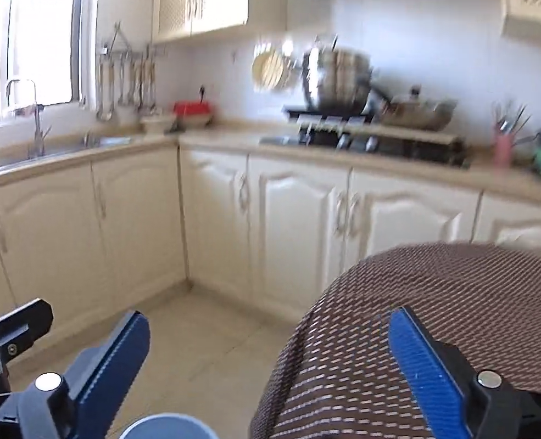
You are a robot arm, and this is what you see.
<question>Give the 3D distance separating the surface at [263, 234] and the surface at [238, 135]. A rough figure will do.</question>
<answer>0.5m</answer>
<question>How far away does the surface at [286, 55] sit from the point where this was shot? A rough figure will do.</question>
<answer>1.6m</answer>
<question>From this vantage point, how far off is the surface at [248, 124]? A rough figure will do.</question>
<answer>1.9m</answer>
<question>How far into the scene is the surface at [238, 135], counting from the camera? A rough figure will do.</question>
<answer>1.5m</answer>
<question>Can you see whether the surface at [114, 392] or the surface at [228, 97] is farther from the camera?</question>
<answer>The surface at [228, 97]</answer>
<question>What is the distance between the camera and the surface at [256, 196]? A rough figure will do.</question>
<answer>1.2m</answer>
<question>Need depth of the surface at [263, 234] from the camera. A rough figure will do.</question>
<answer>1.3m</answer>
